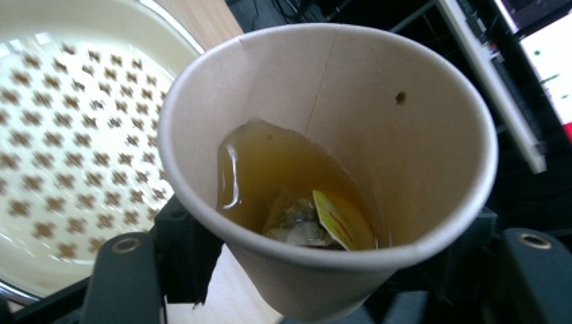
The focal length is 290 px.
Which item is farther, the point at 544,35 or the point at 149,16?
the point at 544,35

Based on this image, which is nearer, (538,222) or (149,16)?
(149,16)

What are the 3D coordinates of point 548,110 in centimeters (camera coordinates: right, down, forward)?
(125.8, -24.8, 139.4)

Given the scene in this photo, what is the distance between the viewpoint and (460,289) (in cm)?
7.0

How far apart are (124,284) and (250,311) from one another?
25.6 centimetres

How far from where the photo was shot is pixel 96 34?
164mm

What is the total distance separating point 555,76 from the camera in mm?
1609

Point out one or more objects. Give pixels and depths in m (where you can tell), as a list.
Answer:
- paper cup (328,162)
- perforated insert (74,155): 0.140 m
- tea bag (290,218)

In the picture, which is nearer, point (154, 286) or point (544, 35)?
point (154, 286)

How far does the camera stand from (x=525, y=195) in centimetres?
164.9

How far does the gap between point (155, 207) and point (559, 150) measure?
1.844m

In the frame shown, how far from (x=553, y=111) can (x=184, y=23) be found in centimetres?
173.1

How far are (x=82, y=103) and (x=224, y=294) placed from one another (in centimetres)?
19.9

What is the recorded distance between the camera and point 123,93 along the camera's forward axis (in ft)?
0.546

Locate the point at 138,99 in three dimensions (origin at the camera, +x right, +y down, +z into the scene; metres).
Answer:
(-0.086, -0.037, 0.171)

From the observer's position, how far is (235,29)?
1.353ft

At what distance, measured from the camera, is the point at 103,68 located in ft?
0.538

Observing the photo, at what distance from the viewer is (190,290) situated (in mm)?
69
